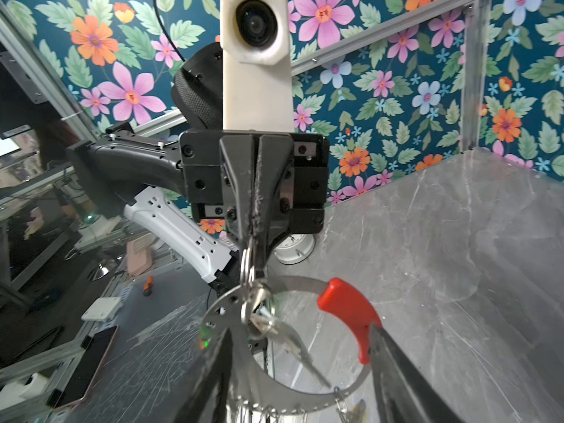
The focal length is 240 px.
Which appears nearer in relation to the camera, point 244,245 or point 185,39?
point 244,245

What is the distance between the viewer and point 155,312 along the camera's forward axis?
67.6cm

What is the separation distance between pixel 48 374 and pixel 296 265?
0.684 meters

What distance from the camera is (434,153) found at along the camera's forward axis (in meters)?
0.763

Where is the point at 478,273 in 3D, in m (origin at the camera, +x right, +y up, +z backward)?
(0.370, -0.108, -0.422)

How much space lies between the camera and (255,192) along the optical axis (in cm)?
13.0

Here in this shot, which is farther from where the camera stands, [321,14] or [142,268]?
[142,268]

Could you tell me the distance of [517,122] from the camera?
0.561 metres

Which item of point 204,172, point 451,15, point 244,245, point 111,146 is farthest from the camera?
point 451,15

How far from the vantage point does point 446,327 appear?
14.99 inches

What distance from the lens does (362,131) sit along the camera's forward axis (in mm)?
707

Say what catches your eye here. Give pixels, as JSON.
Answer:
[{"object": "keyring", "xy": [267, 384]}]

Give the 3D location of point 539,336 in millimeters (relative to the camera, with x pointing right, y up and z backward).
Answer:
(378, -173, -324)

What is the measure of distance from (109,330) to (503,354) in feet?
2.822

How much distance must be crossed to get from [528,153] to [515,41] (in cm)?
25.7

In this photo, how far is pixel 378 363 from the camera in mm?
80

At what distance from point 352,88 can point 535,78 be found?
41.2 cm

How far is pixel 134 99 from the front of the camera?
2.013ft
